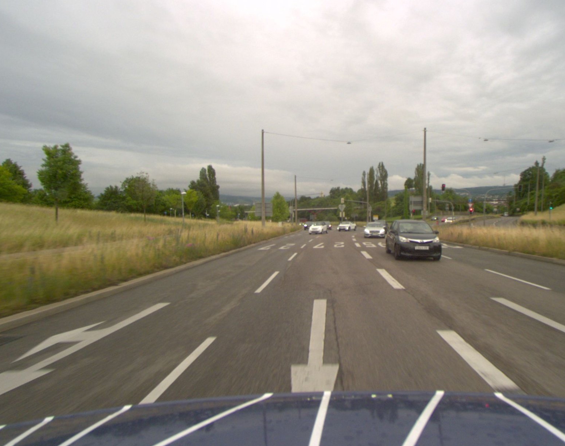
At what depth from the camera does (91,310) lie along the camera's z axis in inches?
282

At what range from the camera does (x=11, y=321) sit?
6.11 metres

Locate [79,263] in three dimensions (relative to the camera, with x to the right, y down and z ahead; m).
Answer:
(-4.78, 0.97, 8.87)

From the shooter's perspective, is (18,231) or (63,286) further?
(18,231)

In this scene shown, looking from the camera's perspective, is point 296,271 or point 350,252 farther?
point 350,252

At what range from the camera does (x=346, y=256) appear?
555 inches

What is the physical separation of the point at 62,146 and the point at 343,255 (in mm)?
20170

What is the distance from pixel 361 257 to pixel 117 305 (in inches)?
356

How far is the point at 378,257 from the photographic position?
44.6 feet

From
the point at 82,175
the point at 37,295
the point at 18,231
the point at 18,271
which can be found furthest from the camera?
the point at 82,175

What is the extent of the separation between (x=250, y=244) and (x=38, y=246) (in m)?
10.6

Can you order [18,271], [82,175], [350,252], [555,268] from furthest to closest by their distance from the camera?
1. [82,175]
2. [350,252]
3. [555,268]
4. [18,271]

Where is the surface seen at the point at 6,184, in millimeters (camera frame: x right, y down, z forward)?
(-43384, -6215, 60649)

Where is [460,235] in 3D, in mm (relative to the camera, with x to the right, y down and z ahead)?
(11886, 839, 20528)

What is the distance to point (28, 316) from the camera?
20.8ft

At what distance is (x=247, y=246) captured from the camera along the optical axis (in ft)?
69.7

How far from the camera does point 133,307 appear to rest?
7389 millimetres

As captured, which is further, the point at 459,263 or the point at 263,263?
the point at 263,263

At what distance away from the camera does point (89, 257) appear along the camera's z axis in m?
10.7

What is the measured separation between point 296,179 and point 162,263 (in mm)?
57586

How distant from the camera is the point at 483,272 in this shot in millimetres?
9282

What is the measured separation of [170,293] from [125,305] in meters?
1.18

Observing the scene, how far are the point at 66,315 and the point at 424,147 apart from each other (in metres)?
36.3
